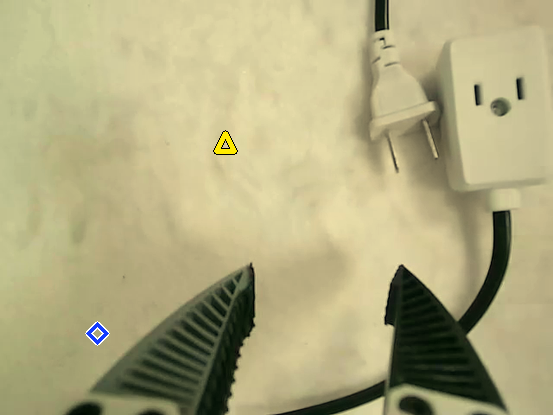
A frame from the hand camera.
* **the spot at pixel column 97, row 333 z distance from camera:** 6 in.
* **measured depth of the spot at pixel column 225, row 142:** 6 in.
